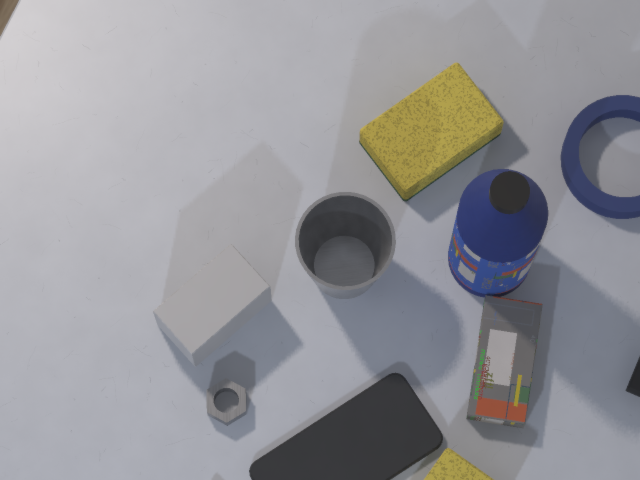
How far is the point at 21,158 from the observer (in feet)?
6.633

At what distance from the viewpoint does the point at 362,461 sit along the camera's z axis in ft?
6.411

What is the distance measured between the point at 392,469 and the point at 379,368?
3.38 inches

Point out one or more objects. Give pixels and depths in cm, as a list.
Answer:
- phone (358, 439): 195.8 cm
- nut (223, 388): 196.1 cm

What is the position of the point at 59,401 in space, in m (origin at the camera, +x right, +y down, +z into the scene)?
(-0.215, 0.133, 1.974)

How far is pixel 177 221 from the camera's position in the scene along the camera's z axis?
200.9 centimetres

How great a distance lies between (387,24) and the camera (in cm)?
204.9

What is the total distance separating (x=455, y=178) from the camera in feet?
6.620

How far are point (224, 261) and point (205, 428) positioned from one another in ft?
0.462

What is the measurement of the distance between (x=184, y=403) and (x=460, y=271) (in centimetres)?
25.2

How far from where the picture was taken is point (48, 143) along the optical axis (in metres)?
2.025

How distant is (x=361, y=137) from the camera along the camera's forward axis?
199.9cm

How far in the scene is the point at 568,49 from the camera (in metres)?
2.044

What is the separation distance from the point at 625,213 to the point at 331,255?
0.247 metres

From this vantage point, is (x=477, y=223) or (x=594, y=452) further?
(x=594, y=452)

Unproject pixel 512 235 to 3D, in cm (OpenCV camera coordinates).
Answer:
(14.7, -0.3, 182.5)

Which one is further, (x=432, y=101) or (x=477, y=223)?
(x=432, y=101)
